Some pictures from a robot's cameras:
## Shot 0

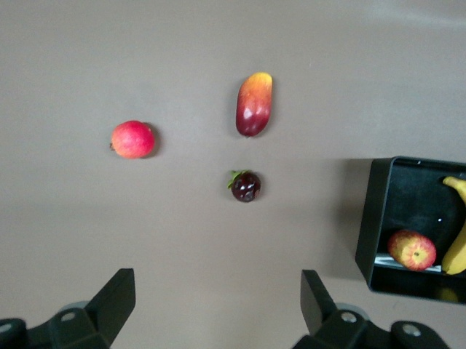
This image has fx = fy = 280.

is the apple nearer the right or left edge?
right

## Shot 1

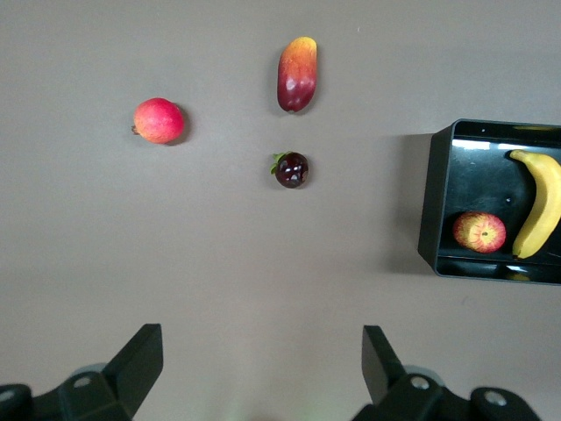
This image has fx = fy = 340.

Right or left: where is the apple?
right

